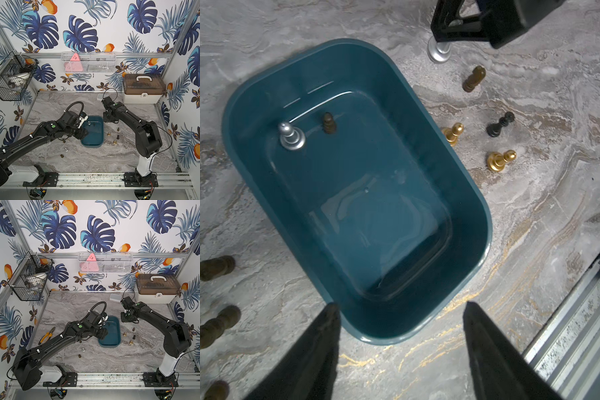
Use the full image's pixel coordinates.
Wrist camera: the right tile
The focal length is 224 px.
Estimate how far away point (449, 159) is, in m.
0.22
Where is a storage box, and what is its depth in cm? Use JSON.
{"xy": [482, 208], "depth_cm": 21.4}
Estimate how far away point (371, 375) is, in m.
0.23
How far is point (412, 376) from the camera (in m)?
0.24
